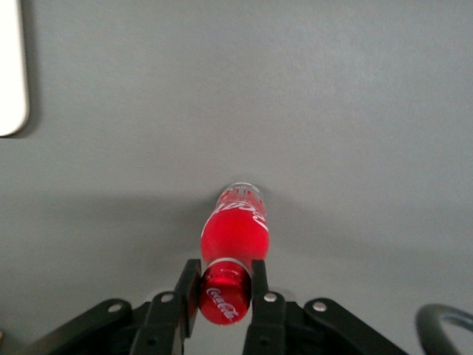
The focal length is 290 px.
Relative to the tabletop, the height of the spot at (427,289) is 0 centimeters.
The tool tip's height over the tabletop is 18 centimeters.
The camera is 32 centimeters above the tabletop.
